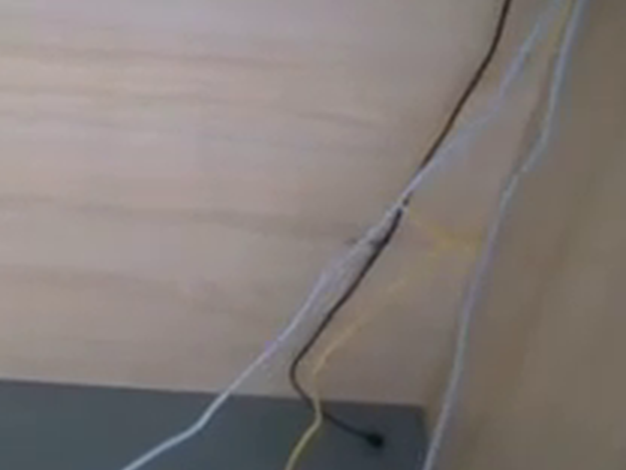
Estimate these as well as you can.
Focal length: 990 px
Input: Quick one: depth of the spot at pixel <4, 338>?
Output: Estimated at 117 cm.
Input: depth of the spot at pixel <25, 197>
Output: 101 cm from the camera.
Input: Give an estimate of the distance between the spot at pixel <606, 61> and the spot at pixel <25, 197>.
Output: I'd say 57 cm.
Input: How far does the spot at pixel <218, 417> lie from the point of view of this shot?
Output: Close to 122 cm.
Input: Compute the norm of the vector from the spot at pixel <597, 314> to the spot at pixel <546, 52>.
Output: Looks like 24 cm.
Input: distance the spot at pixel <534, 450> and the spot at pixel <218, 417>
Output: approx 45 cm
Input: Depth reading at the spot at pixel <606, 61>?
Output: I'd estimate 81 cm.
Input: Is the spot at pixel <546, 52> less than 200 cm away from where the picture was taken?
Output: Yep.
